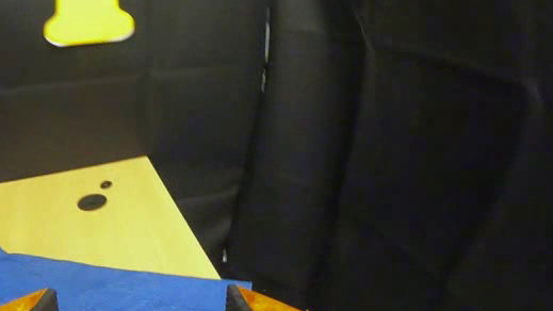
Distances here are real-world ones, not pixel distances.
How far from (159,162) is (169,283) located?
0.417 meters

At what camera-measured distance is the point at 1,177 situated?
53.0 cm

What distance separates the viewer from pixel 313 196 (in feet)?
2.571

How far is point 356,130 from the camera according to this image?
67.8 centimetres

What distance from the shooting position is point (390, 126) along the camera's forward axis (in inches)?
24.26

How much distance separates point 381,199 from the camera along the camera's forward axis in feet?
2.168

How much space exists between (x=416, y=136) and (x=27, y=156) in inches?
29.53

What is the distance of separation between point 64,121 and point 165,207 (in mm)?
282

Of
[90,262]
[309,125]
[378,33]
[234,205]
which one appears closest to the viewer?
[90,262]

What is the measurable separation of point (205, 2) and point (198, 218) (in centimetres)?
61.7

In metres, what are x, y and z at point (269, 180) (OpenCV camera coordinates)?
(-0.017, 0.069, 0.847)

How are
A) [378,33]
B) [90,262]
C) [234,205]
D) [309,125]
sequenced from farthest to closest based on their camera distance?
[234,205] > [309,125] > [378,33] > [90,262]

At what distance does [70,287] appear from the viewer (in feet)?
1.135

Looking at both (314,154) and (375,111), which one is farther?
(314,154)

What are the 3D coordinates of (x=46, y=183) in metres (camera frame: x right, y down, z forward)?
(-0.454, 0.069, 0.567)

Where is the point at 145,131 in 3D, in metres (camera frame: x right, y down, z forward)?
(-0.276, -0.059, 0.683)

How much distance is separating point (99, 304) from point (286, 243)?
0.579 meters

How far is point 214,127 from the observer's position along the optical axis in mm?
779

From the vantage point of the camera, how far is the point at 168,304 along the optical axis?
355mm

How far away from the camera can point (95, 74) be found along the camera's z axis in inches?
21.86

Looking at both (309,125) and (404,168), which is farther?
(309,125)

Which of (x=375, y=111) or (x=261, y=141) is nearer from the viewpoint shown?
(x=375, y=111)

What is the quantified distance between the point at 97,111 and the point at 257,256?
2.032 ft
